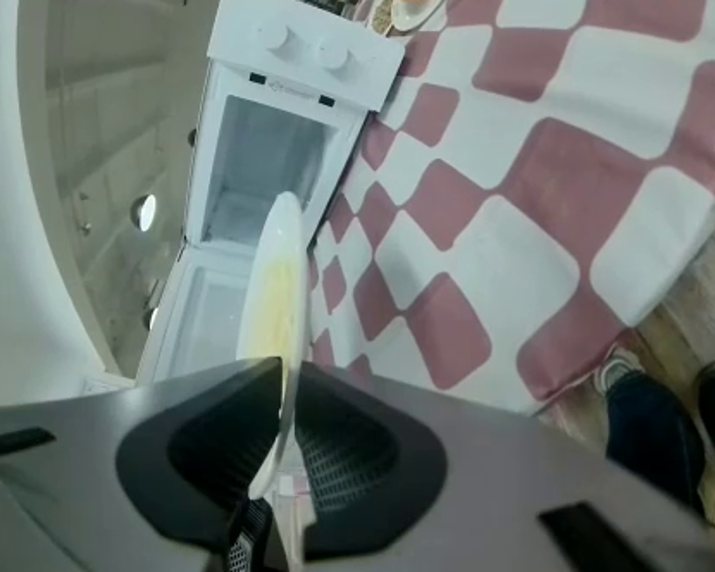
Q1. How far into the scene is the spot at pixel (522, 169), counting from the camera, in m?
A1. The depth is 0.168 meters.

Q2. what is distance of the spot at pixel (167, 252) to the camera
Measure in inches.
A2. I'd estimate 181.1 inches.

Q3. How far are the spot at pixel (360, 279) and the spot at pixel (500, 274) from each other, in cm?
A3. About 19.3 centimeters.

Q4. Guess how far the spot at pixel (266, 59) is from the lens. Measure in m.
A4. Around 0.226 meters.

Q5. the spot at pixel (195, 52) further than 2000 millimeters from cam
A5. yes

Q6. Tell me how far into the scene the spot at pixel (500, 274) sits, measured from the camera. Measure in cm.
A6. It's 18.1 centimeters away.

